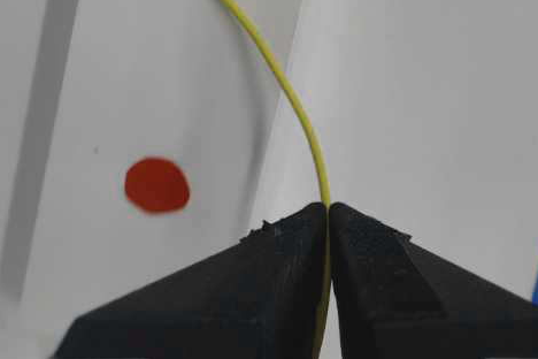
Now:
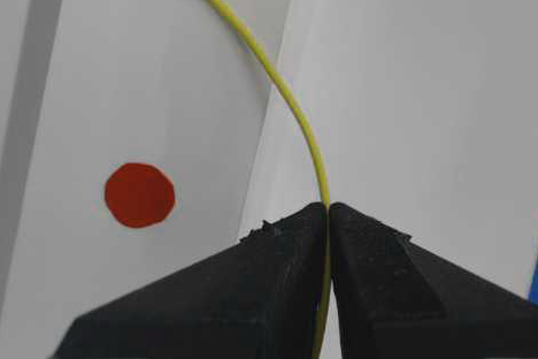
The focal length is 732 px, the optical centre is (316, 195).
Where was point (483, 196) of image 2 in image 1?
out of view
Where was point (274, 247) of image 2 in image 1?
on the gripper
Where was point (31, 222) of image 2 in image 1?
out of view
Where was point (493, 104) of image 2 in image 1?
out of view
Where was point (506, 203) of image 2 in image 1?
out of view
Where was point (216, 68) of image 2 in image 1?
out of view
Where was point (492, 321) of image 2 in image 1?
on the gripper
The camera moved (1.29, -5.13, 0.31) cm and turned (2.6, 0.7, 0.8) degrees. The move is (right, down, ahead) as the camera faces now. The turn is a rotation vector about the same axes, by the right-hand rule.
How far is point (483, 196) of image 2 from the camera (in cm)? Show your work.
Same point in image 1: out of view, so can't triangulate
Estimated depth ≈ 21.3 cm
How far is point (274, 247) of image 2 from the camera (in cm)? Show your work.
Same point in image 1: it moves with the camera, so can't triangulate
Estimated depth ≈ 11.6 cm
